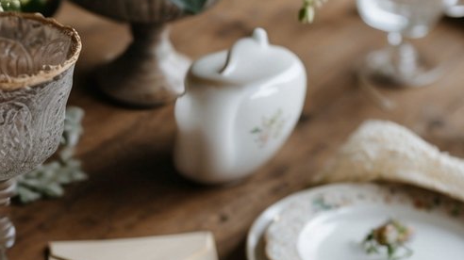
Operator: Please work out how wide the white ceramic sugar bowl at (237, 109) is. Give it in centimetres. No need to be exact. Just the number.
Robot: 8
Operator: What's the distance from my viewpoint to the white ceramic sugar bowl at (237, 109)? Give it in centimetres. No need to be exact. Just the number.
Robot: 112
Operator: What depth does the camera see the stone urn vase at (144, 19) at? Give it in centimetres. No need to be exact. Just the number.
Robot: 119
